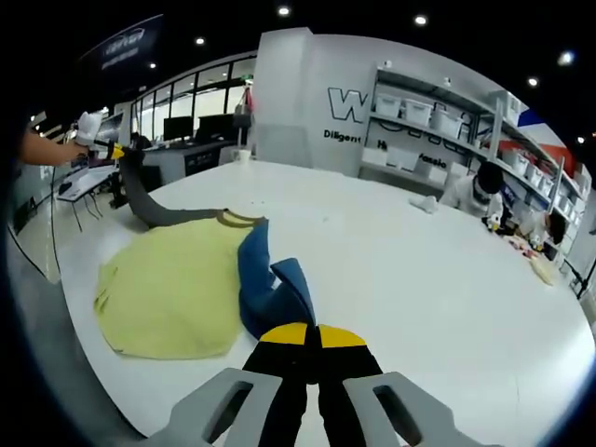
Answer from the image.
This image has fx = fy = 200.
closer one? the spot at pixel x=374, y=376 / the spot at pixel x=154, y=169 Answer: The spot at pixel x=374, y=376.
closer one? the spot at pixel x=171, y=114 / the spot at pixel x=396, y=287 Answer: The spot at pixel x=396, y=287.
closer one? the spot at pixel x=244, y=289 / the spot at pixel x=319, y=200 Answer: The spot at pixel x=244, y=289.
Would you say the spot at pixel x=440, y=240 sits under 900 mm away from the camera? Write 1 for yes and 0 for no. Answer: 1
